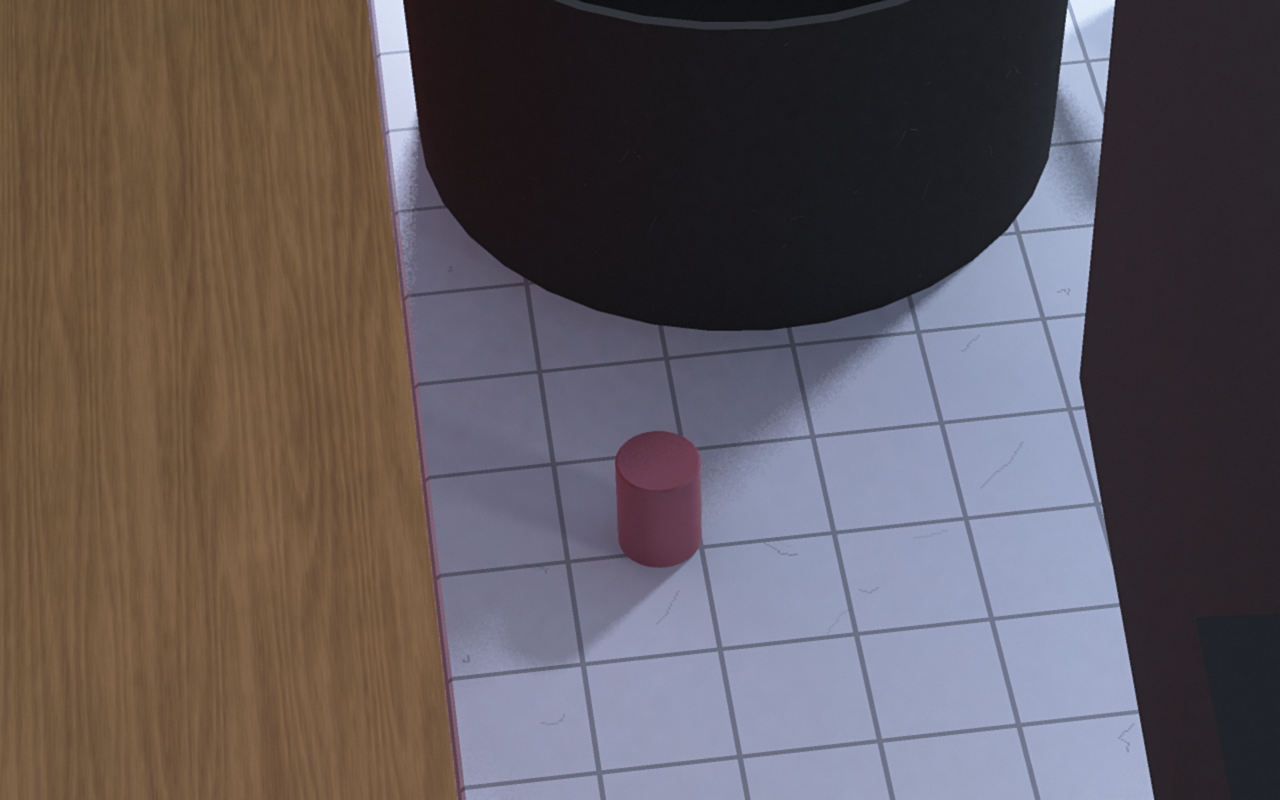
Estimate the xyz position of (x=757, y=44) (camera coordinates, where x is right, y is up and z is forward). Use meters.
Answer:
(0.031, 0.094, 0.943)

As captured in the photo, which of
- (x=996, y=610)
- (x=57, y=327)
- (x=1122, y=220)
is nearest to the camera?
(x=1122, y=220)

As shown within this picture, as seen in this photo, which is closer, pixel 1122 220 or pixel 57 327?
pixel 1122 220

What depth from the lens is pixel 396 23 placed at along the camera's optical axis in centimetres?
112.3

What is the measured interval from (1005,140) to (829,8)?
118mm

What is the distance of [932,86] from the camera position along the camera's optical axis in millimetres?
975

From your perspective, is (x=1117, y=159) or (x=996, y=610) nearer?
(x=1117, y=159)

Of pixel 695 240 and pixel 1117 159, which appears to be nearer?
pixel 1117 159

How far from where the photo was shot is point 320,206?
211.8 centimetres

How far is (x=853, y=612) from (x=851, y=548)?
23 mm

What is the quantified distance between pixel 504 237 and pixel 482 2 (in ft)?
0.29

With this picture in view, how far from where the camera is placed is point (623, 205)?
99.5 centimetres

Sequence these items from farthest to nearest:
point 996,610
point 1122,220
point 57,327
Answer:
point 57,327, point 996,610, point 1122,220

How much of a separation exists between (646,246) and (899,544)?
114mm

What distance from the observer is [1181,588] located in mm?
756

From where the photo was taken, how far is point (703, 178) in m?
0.98

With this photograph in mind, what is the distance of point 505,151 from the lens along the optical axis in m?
1.01

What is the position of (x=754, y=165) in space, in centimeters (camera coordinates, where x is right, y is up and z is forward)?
(3.1, 6.4, 97.6)

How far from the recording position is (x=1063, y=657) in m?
0.94

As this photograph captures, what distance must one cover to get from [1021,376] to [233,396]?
1.06m

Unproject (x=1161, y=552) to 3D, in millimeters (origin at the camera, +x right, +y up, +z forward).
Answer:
(114, -33, 781)

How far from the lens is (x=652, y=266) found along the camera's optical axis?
3.311ft

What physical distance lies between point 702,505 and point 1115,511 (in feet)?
0.53
